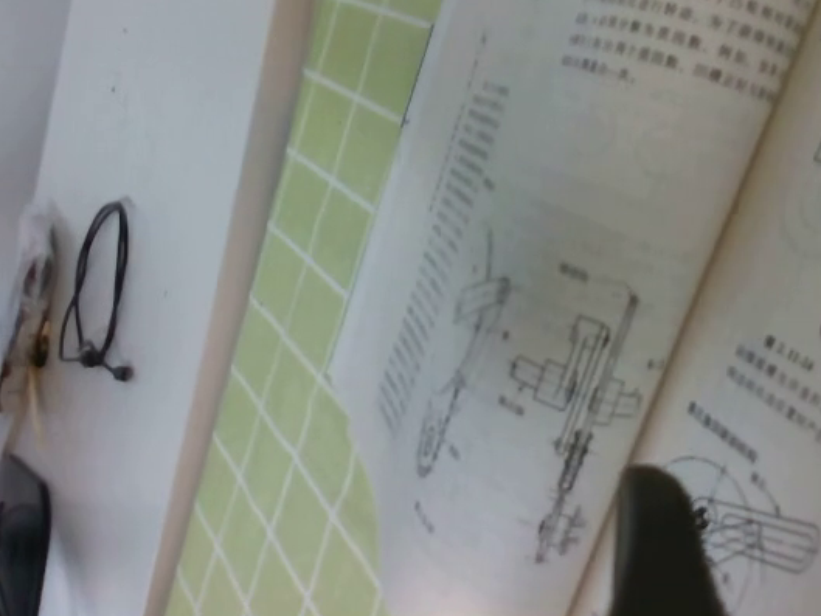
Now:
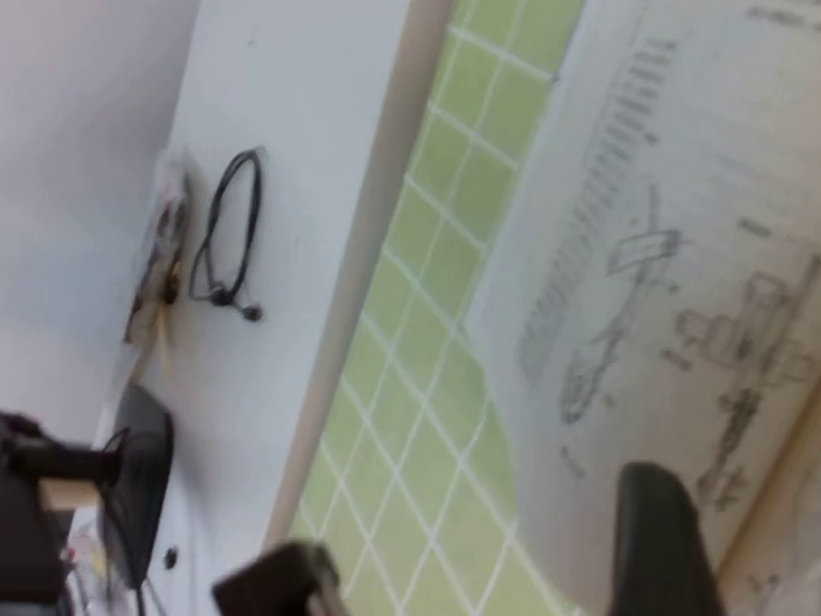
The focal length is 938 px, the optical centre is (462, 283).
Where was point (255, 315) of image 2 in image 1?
[126, 375]
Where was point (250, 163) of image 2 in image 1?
[116, 215]
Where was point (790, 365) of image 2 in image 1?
[618, 404]
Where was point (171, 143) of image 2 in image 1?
[36, 195]
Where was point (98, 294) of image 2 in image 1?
out of view
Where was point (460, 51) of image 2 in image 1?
[315, 95]
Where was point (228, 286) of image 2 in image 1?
[98, 345]
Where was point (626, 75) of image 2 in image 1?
[465, 118]
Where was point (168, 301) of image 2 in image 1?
[38, 364]
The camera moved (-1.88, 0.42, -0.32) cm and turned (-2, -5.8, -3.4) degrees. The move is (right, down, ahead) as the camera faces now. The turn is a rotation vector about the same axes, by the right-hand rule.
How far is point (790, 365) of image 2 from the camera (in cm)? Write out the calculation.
Match in image 1: (618, 404)
Lens distortion: small
With the camera's turn undone = (618, 404) rotated by (2, 5.8, 3.4) degrees = (710, 385)
Shift in x = 710 - 790 = -80 px
Pixels from centre = 710 - 462 = 248 px
Depth = (focal length * move right - pixels from centre * move ahead) / shift = (938 * (-1.88) - 248 * (-0.32)) / (-80) = (-1763.44 - (-79.36)) / (-80) = -1684.08 / (-80) = 21.1 cm
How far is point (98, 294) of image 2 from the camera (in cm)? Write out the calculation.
Match in image 1: out of view, so can't triangulate
Estimated depth: about 118.1 cm
